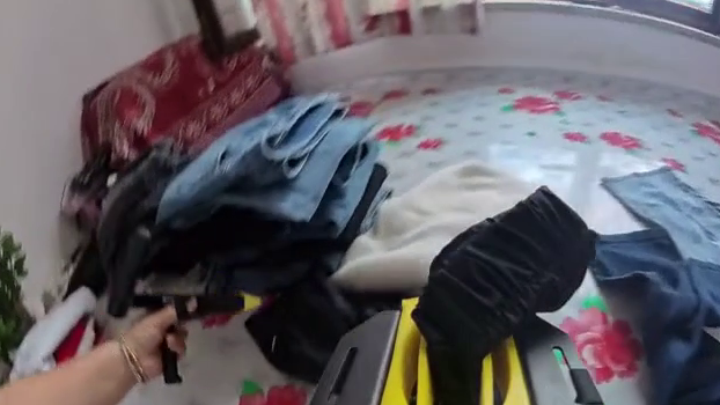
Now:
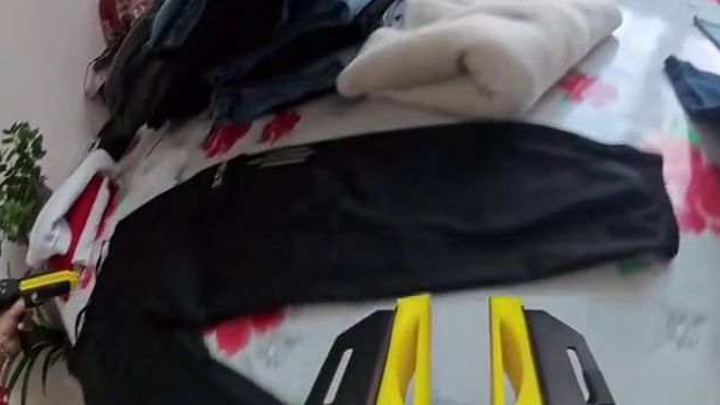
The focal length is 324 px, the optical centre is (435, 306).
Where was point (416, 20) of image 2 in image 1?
[387, 230]
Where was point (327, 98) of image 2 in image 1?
[313, 288]
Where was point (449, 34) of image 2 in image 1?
[418, 254]
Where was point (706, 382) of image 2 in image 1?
out of view
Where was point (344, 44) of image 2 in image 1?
[330, 250]
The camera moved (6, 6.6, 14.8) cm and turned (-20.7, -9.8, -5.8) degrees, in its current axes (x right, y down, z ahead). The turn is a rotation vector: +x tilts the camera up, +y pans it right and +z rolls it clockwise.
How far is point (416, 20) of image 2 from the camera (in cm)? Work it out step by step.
Match in image 1: (387, 230)
Lens distortion: too large to triangulate
Depth ≈ 35.8 cm
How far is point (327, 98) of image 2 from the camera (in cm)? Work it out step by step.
Match in image 1: (313, 288)
Lens distortion: too large to triangulate
Depth ≈ 47.6 cm
